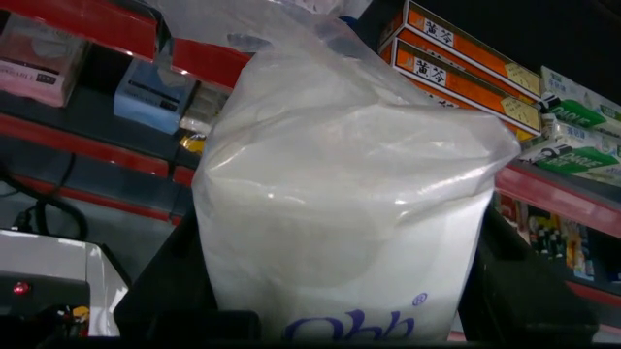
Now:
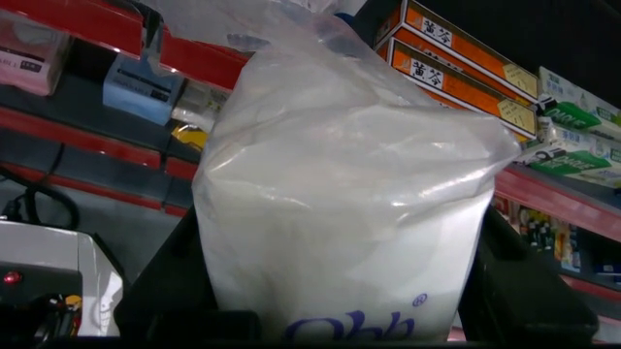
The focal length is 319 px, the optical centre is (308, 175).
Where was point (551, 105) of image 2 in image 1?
[555, 103]
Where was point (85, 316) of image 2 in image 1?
[92, 327]
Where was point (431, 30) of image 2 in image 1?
[433, 31]
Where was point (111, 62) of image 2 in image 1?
[122, 74]
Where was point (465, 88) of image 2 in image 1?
[468, 86]
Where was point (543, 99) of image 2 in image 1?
[547, 97]
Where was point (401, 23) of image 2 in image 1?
[403, 24]
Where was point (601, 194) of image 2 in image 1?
[611, 193]
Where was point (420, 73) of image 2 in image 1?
[424, 71]
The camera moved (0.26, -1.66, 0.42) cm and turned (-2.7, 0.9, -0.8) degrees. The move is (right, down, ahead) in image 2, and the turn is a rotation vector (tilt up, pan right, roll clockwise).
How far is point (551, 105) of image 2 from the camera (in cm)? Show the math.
In image 1: (555, 103)
Lens distortion: small
With the camera's turn undone = (555, 103) rotated by (2.7, -0.9, 0.8) degrees = (551, 91)
Disparity in y = 91 - 105 = -14 px
Pixels from centre = 91 - 175 = -84 px
Depth = (focal length * move down - pixels from centre * move ahead) / disparity = (319 * (-1.66) - (-84) * 0.42) / (-14) = (-529.54 - (-35.28)) / (-14) = -494.26 / (-14) = 35.3 cm
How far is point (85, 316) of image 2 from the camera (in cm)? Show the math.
In image 1: (92, 327)
Lens distortion: small
With the camera's turn undone = (92, 327) rotated by (2.7, -0.9, 0.8) degrees = (87, 307)
Disparity in y = 307 - 316 = -9 px, too small to triangulate
Depth ≈ 78.8 cm
